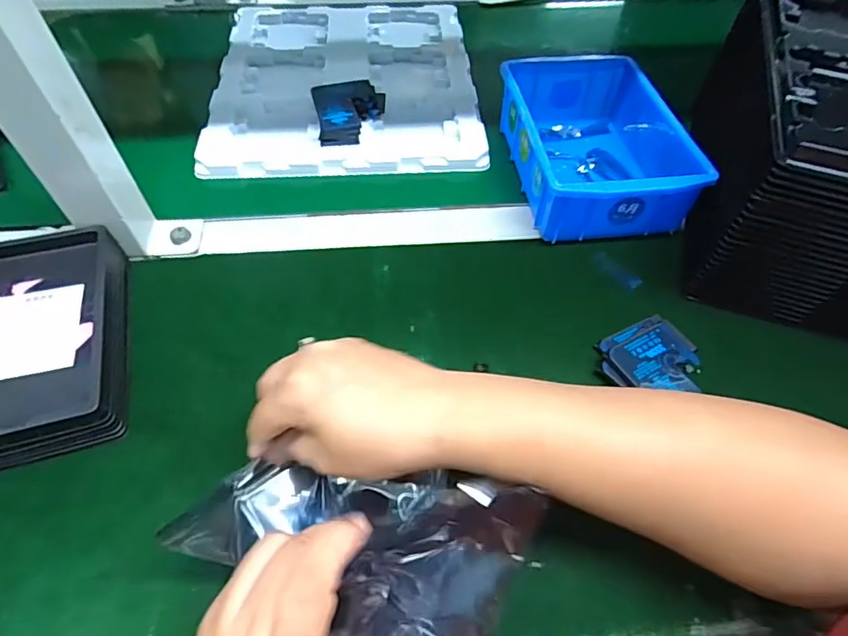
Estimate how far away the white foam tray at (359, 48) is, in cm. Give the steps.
Opposite edges: (194, 148), (489, 144)
Physical size ≈ 33.2 cm
Apparent size = √((489 − 194)² + (148 − 144)²) = 295 px
Focal length ≈ 510 px
Distance from the camera = focal length × physical size ÷ apparent size = 510 × 33.2 ÷ 295 = 57.4 cm
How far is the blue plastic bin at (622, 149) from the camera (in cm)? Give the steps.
Opposite edges: (509, 158), (708, 158)
Physical size ≈ 18.0 cm
Apparent size = 708 − 509 = 199 px
Distance from the camera = focal length × physical size ÷ apparent size = 510 × 18.0 ÷ 199 = 46.1 cm
